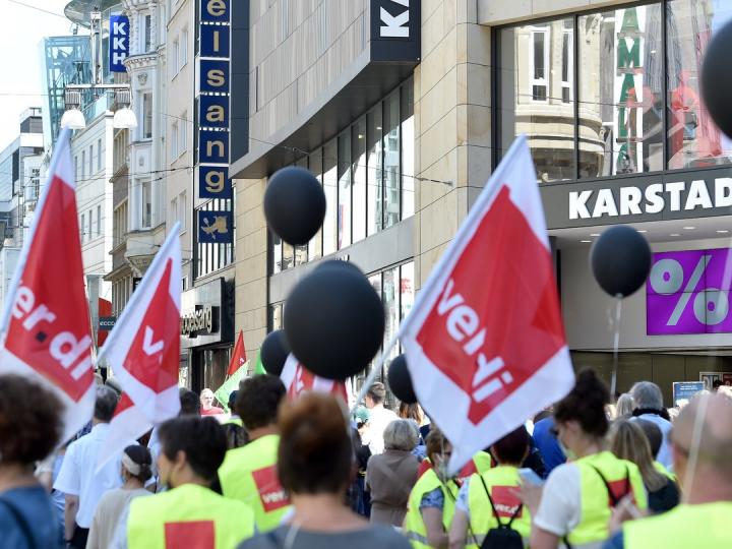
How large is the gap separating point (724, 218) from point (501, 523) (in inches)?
611

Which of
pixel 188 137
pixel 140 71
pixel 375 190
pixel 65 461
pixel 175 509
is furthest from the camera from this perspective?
pixel 140 71

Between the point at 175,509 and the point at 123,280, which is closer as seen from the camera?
the point at 175,509

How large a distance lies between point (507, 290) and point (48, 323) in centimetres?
239

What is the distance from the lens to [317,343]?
6.73 meters

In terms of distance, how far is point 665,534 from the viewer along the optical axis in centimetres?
414

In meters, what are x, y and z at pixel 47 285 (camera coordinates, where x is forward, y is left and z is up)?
(7.61, 1.58, -0.05)

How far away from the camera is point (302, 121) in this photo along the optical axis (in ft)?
101

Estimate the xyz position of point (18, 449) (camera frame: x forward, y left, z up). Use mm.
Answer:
(4830, 1092, -552)

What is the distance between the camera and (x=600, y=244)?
10.6 meters

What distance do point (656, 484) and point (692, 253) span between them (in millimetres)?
18662

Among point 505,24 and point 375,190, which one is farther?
point 375,190

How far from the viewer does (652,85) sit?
75.2ft

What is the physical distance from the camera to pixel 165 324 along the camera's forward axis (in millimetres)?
8736

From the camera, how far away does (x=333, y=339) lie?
22.0 ft

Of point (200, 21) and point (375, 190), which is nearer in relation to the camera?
point (375, 190)

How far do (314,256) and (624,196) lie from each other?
1242cm

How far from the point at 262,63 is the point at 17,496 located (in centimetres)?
3172

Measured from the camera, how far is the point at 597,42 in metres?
23.3

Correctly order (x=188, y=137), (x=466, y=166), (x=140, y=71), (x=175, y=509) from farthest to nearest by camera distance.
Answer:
(x=140, y=71) → (x=188, y=137) → (x=466, y=166) → (x=175, y=509)

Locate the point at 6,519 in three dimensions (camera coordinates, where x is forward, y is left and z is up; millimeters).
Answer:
(4803, 1124, -765)

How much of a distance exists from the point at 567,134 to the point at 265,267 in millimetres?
15047

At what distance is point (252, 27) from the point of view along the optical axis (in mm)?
37548
